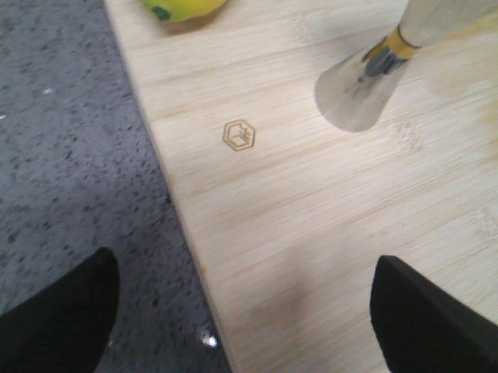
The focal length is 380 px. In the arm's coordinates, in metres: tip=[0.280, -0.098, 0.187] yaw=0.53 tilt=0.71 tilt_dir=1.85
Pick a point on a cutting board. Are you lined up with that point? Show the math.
Cutting board: pixel (291, 202)
Where the gripper would land if lowered vertically: (216, 285)
Offset right in the picture ~ 0.035 m
Offset up in the picture ~ 0.041 m
Picture right, in the arm's axes = (cos(yaw), sin(yaw)) = (cos(0.53), sin(0.53)) = (0.863, 0.506)
Picture up, in the arm's axes = (-sin(yaw), cos(yaw)) = (-0.506, 0.863)
Move = offset right * picture right + offset up * picture up = 0.035 * (0.863, 0.506) + 0.041 * (-0.506, 0.863) = (0.009, 0.053) m
Goal = tip + move = (0.280, -0.098) + (0.009, 0.053) = (0.289, -0.045) m
Length of the move = sqrt(0.009**2 + 0.053**2) = 0.054 m
Lined up (within 0.02 m)? 0.054 >= 0.02, so no
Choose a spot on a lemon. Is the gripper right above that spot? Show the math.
Lemon: pixel (168, 13)
Where the gripper would land if lowered vertically: (216, 285)
Offset right in the picture ~ -0.033 m
Offset up in the picture ~ 0.119 m
Picture right, in the arm's axes = (cos(yaw), sin(yaw)) = (cos(0.53), sin(0.53)) = (0.863, 0.506)
Picture up, in the arm's axes = (-sin(yaw), cos(yaw)) = (-0.506, 0.863)
Move = offset right * picture right + offset up * picture up = -0.033 * (0.863, 0.506) + 0.119 * (-0.506, 0.863) = (-0.089, 0.086) m
Goal = tip + move = (0.280, -0.098) + (-0.089, 0.086) = (0.191, -0.012) m
Length of the move = sqrt((-0.089)**2 + 0.086**2) = 0.124 m
Lined up (within 0.02 m)? 0.124 >= 0.02, so no
